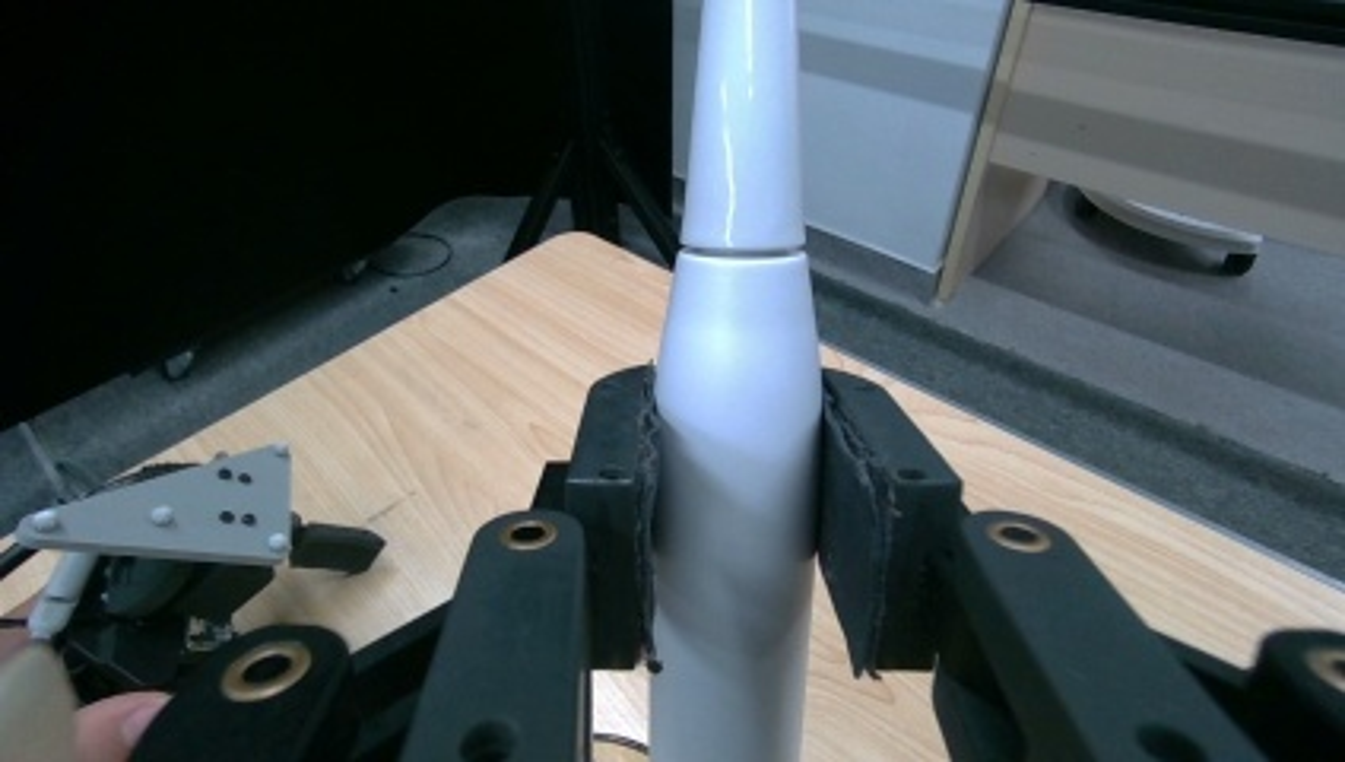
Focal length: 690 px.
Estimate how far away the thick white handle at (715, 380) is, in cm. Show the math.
Physical span: about 2.2 cm
Edge pixels: (654, 379), (819, 382)
Span in pixels = sqrt((819 - 654)^2 + (382 - 379)^2) = 165 px
Depth = focal length * physical span / span in pixels = 690 * 2.2 / 165 = 9.2 cm
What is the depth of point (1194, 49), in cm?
97.6
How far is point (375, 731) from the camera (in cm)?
6.1
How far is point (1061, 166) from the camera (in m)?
1.173
